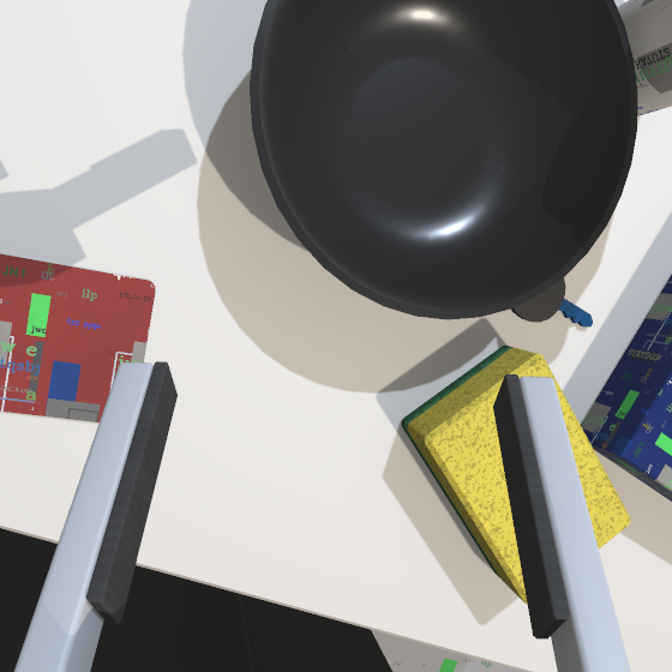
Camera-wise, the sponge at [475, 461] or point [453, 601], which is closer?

sponge at [475, 461]

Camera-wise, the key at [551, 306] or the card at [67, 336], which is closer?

card

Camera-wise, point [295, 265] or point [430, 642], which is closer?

point [295, 265]

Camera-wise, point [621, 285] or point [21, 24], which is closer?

point [21, 24]

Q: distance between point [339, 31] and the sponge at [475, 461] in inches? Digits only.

6.5

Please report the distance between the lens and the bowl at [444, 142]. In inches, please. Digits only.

9.2

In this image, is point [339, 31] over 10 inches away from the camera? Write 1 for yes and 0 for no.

0

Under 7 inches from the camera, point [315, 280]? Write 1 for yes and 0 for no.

0

